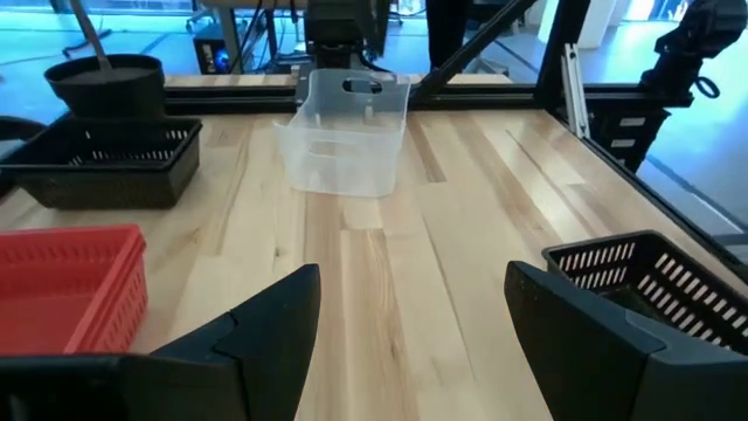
To push the red basket at column 74, row 297 off the farther of the photo's left and right edges, which side of it do I poke, left or right? -> left
Sorting detections by x descending, would the red basket at column 74, row 297 come after or before an object sitting exactly at the image centre? -> after
